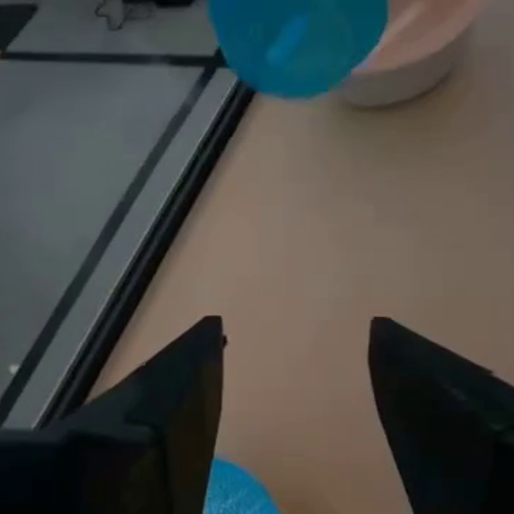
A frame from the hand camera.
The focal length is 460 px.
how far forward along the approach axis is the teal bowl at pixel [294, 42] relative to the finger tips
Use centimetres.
approx. 22 centimetres
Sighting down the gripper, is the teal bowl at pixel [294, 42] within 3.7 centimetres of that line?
no
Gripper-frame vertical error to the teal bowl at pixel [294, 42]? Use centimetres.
9 centimetres up
